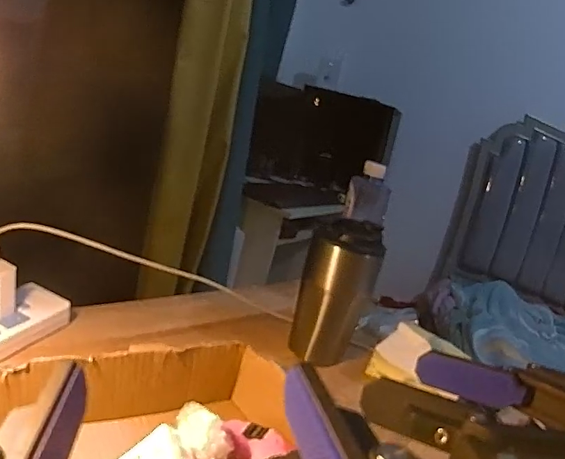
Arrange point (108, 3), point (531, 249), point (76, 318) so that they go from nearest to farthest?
point (76, 318), point (108, 3), point (531, 249)

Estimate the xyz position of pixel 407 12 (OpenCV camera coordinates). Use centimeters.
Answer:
(70.1, -111.3, 194.6)

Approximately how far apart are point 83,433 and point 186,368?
0.11 m

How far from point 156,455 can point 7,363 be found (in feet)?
0.70

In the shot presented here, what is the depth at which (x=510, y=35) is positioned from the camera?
5.990 ft

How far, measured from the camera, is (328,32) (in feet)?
6.77

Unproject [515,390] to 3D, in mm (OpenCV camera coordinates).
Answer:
(118, 72, 175)

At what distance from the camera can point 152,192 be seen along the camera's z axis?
100.3cm

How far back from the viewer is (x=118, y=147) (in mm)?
886

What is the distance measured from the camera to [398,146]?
2082 millimetres

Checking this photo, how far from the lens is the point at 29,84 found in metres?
0.65

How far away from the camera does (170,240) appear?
1010mm

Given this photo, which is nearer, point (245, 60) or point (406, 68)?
point (245, 60)

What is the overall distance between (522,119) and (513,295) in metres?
0.88

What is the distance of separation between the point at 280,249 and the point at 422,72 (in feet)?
4.23

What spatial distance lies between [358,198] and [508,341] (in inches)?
40.81

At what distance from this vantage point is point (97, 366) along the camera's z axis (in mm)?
292

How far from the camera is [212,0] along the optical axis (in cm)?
87.0

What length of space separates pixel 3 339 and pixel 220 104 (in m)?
0.82

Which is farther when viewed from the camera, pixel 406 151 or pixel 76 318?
pixel 406 151

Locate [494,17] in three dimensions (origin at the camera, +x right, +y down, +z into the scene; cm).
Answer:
(116.7, -109.6, 183.0)

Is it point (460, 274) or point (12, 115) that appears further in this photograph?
point (460, 274)

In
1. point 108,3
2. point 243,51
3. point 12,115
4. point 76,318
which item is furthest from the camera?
point 243,51
